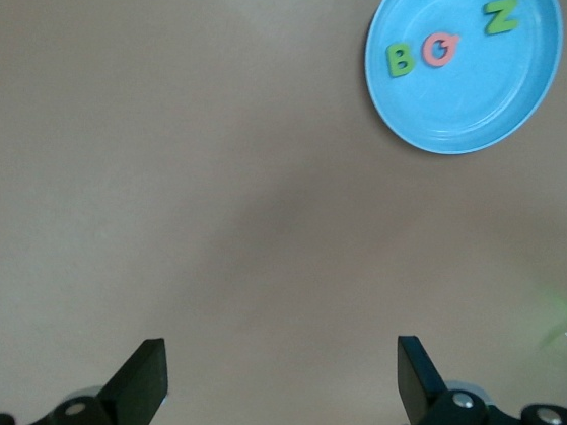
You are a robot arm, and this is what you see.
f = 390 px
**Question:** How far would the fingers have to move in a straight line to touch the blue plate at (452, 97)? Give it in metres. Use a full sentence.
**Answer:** The gap between the jaw tips and the blue plate at (452, 97) is about 0.350 m.

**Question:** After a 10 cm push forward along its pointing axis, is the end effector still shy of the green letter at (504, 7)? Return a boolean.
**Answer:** true

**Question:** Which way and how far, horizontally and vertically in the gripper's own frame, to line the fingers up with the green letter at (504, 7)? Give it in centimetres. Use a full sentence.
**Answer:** The in-plane displacement from the gripper axis to the green letter at (504, 7) amounts to 20.8 cm right and 22.4 cm up.

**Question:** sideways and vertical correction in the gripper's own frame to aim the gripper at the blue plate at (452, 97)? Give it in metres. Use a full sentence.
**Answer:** To line the gripper up with the blue plate at (452, 97) in its own frame, it should move 0.169 m right and 0.140 m up.

